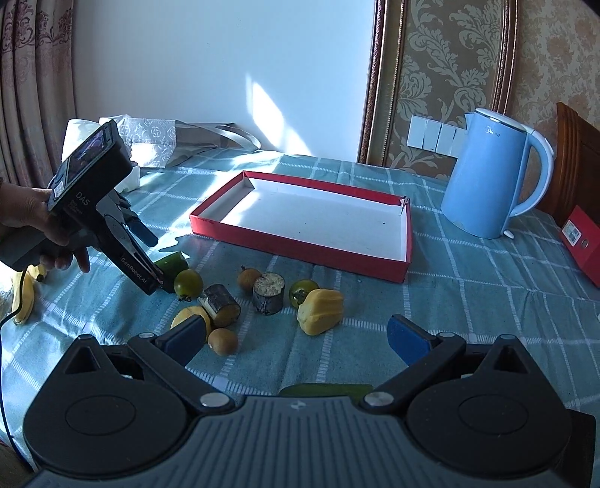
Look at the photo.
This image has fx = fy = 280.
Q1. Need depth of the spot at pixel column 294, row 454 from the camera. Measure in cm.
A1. 4.1cm

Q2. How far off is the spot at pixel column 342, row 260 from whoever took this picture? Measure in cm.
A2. 34.9cm

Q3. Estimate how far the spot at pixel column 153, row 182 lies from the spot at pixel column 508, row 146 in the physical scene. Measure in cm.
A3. 70.5cm

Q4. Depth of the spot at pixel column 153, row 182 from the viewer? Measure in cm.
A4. 54.7cm

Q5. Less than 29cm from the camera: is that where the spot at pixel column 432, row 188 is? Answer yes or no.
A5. No

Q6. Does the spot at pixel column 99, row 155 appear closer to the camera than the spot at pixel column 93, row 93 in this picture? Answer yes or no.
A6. Yes

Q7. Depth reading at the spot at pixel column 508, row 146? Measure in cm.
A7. 35.6cm

